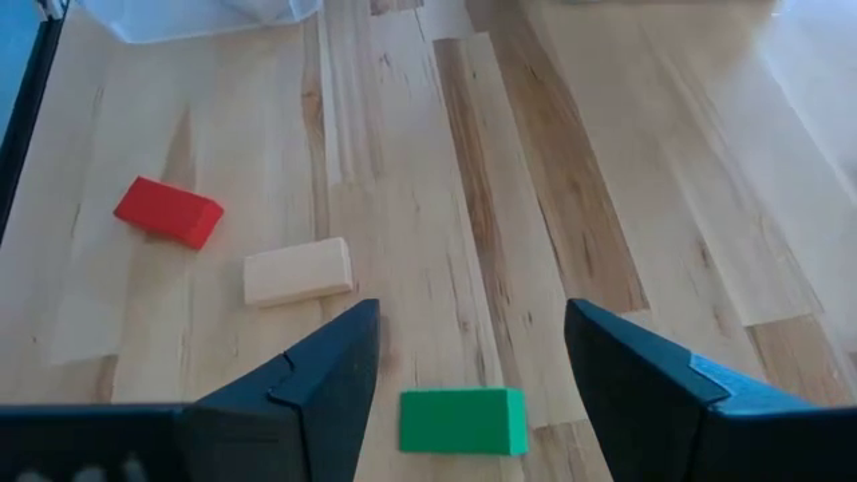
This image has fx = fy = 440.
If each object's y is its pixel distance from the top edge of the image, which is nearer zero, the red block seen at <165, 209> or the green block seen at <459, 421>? the red block
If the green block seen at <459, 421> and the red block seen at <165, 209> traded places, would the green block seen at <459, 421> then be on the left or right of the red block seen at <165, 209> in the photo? left
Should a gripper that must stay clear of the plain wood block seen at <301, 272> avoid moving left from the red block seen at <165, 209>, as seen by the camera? no
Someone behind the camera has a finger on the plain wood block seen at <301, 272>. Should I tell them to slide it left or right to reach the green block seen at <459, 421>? right
